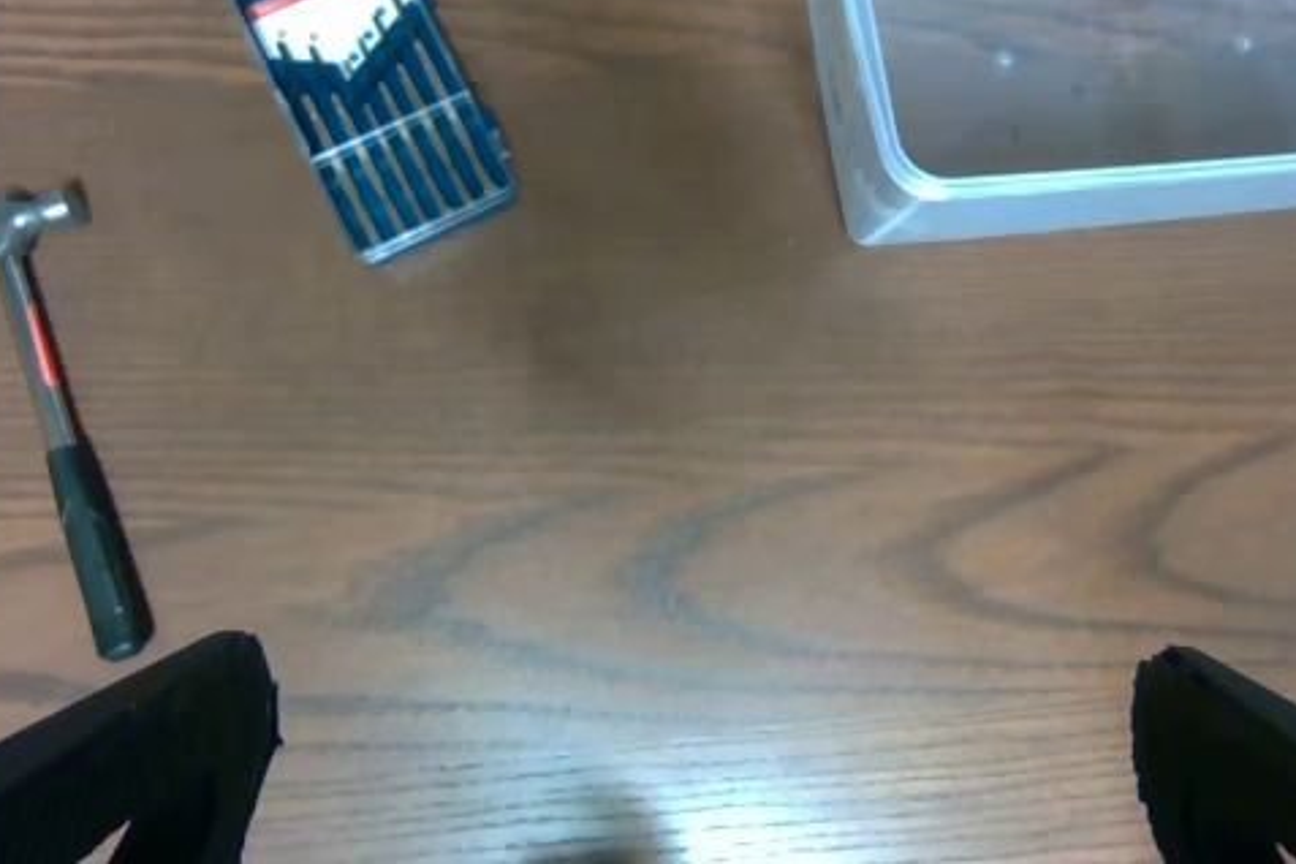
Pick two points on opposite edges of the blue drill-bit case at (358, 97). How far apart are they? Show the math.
Actual span ≈ 7.1 cm
Endpoints: (296, 129), (452, 51)
Span in the image = √((452 - 296)² + (129 - 51)²) = 174 px
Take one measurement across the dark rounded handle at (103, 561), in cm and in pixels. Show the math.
Actual span ≈ 8.2 cm
Endpoints: (72, 447), (130, 656)
Span in the image = √((130 - 72)² + (656 - 447)²) = 217 px
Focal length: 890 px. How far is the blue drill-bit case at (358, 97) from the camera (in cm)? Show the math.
Depth = focal length × actual span / span in the image = 890 × 7.1 / 174 = 36.3 cm
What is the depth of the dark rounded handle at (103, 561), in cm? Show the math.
Depth = focal length × actual span / span in the image = 890 × 8.2 / 217 = 33.6 cm
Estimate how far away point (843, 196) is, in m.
0.370
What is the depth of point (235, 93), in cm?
36.3
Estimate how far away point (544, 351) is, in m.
0.359
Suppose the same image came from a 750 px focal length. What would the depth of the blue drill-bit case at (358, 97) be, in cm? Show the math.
Depth = focal length × actual span / span in the image = 750 × 7.1 / 174 = 30.6 cm
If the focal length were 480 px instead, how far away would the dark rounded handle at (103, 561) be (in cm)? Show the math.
Depth = focal length × actual span / span in the image = 480 × 8.2 / 217 = 18.1 cm
